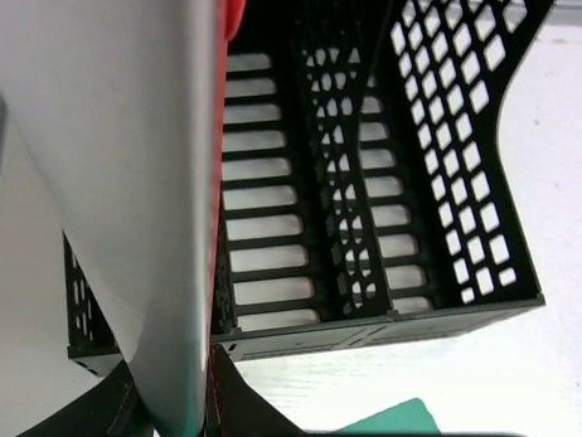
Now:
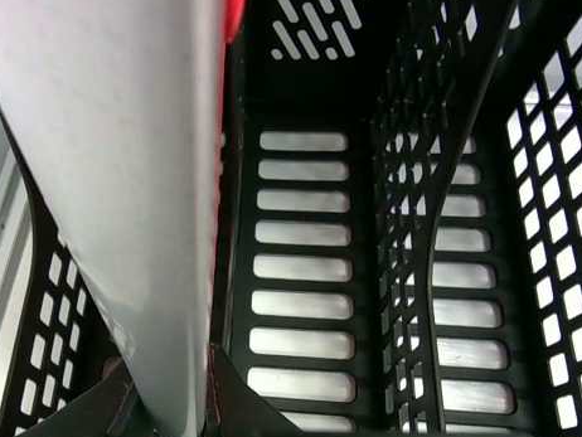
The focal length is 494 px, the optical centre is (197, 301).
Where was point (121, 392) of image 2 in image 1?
on the gripper
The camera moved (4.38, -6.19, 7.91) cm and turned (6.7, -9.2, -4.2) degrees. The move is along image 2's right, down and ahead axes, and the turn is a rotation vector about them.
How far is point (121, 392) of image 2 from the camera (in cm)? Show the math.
In image 1: it moves with the camera, so can't triangulate
Depth by eye ≈ 10.3 cm
